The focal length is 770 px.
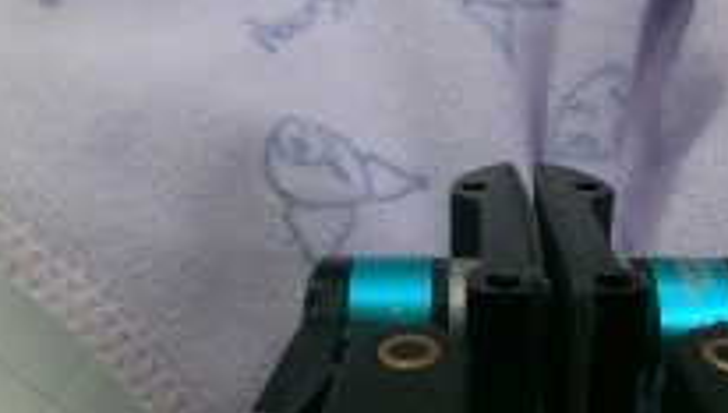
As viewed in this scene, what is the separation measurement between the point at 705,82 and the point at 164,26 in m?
0.084

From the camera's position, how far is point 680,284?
3.13 inches

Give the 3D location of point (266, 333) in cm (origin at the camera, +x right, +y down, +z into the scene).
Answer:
(-1.3, 1.7, 10.6)

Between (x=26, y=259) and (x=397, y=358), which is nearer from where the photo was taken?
(x=397, y=358)

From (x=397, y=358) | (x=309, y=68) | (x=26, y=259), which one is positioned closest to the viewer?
(x=397, y=358)

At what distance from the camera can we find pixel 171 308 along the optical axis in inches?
3.97

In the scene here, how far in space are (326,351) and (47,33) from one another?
0.064 metres

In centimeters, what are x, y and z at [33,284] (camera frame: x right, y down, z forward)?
(-4.0, 0.9, 9.8)

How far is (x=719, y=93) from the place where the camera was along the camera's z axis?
11.0 centimetres

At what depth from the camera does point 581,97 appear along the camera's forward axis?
12.1 cm

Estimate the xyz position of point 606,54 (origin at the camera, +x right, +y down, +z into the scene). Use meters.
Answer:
(0.040, -0.025, 0.122)

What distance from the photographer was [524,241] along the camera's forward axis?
0.291 ft

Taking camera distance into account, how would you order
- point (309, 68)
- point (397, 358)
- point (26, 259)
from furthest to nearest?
point (309, 68), point (26, 259), point (397, 358)

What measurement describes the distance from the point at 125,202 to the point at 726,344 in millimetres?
73

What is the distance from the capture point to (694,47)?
11.4cm

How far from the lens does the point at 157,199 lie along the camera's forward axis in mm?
102

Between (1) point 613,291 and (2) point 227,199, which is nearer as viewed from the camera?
(1) point 613,291

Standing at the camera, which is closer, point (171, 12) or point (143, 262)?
point (143, 262)

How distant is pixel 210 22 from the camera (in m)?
0.128

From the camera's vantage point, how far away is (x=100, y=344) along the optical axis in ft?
0.321

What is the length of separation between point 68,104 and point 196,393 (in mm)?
41

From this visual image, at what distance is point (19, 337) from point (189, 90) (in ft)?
0.176
